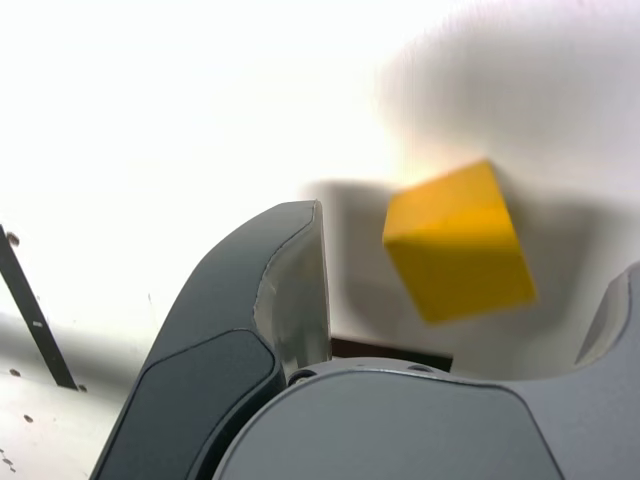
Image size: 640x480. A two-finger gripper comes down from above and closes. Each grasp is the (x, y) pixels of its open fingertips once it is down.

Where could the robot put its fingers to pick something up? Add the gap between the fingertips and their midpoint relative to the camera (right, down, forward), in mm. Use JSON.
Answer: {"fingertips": [[383, 254], [538, 202]], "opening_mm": 63, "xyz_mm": [56, -4, 158]}

